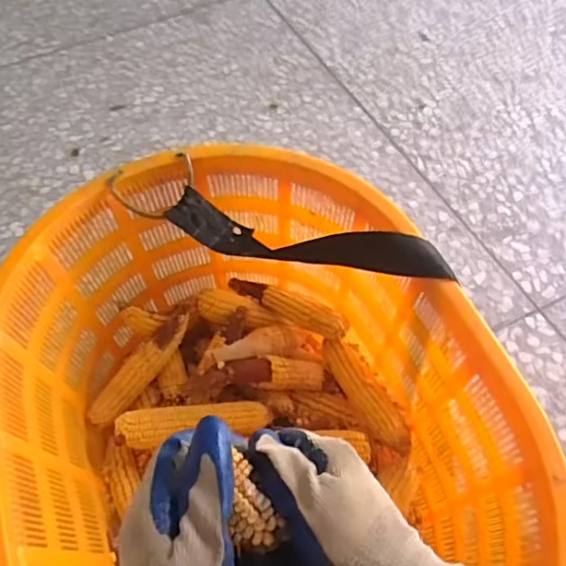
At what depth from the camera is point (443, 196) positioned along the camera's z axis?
1087mm

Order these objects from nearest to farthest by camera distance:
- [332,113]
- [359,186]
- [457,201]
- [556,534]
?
1. [556,534]
2. [359,186]
3. [457,201]
4. [332,113]

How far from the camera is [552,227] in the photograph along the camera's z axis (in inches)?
41.01

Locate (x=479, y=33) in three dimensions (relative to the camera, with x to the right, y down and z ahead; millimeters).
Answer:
(477, -604, 1375)

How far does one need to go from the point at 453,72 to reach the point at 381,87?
0.173m

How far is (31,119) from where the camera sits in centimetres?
122.9

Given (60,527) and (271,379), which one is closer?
(60,527)

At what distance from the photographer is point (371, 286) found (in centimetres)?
71.1

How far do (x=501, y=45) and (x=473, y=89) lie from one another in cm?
18.8

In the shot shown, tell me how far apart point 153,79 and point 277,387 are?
0.849m

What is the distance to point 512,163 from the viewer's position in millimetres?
1126

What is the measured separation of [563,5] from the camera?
1.460 meters

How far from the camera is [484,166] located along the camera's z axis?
1127 mm

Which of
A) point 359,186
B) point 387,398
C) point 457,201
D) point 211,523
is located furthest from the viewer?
point 457,201

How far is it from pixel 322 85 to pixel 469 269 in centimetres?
55.0

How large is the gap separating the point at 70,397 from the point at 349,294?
379 mm

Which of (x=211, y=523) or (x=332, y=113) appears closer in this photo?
(x=211, y=523)

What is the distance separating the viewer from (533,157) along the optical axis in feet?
3.713

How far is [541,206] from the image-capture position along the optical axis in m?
1.071

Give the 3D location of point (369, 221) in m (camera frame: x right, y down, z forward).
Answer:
(0.100, -0.071, 0.656)

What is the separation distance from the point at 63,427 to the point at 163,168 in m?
0.328

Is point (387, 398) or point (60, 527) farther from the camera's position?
point (387, 398)

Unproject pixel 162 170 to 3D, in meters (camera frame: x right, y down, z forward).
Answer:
(-0.147, -0.138, 0.692)
